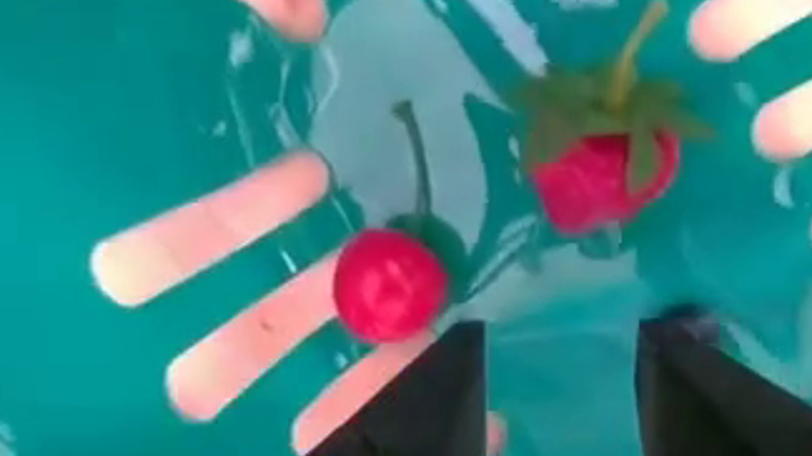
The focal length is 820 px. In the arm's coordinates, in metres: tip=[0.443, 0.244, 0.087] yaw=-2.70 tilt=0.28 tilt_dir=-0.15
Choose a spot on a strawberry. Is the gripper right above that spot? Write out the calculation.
Strawberry: pixel (602, 161)
Spot straight below the gripper: (623, 220)
Error right in the image ≈ -0.003 m
Error up in the image ≈ 0.018 m
Image right, in the arm's axes = (cos(yaw), sin(yaw)) = (cos(-2.70), sin(-2.70)) = (-0.904, -0.427)
Image up, in the arm's axes = (-sin(yaw), cos(yaw)) = (0.427, -0.904)
Move = error right × image right + error up × image up = -0.003 × (-0.904, -0.427) + 0.018 × (0.427, -0.904) = (0.010, -0.015) m
New position = tip + move = (0.443, 0.244) + (0.010, -0.015) = (0.453, 0.229) m
Distance to move = √(0.010² + (-0.015)²) = 0.018 m
Lined up (within 0.02 m)? 0.018 < 0.02, so yes
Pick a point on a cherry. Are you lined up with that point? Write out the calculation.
Cherry: pixel (392, 279)
Spot straight below the gripper: (623, 220)
Error right in the image ≈ -0.050 m
Error up in the image ≈ -0.012 m
Image right, in the arm's axes = (cos(yaw), sin(yaw)) = (cos(-2.70), sin(-2.70)) = (-0.904, -0.427)
Image up, in the arm's axes = (-sin(yaw), cos(yaw)) = (0.427, -0.904)
Move = error right × image right + error up × image up = -0.050 × (-0.904, -0.427) + (-0.012) × (0.427, -0.904) = (0.040, 0.032) m
New position = tip + move = (0.443, 0.244) + (0.040, 0.032) = (0.483, 0.276) m
Distance to move = √(0.040² + 0.032²) = 0.051 m
Lined up (within 0.02 m)? 0.051 ≥ 0.02, so no
